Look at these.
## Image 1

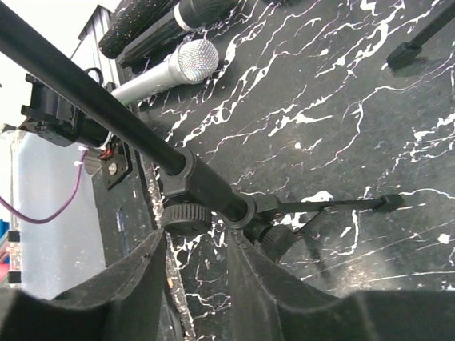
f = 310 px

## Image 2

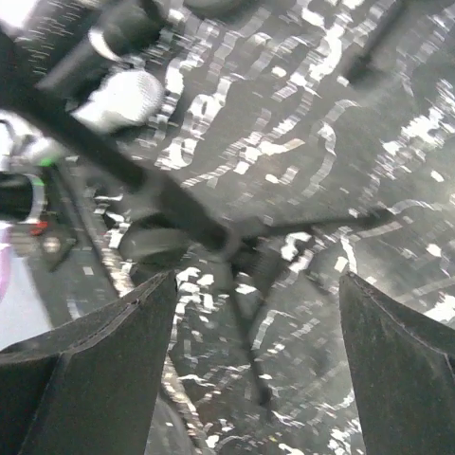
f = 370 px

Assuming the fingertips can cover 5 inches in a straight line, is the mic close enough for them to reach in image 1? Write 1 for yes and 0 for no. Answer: 0
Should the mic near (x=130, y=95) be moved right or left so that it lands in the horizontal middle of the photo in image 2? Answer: Right.
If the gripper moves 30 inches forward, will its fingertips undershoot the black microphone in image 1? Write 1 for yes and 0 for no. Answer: 0
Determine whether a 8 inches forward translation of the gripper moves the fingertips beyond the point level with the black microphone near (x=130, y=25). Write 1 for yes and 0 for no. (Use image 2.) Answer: 0
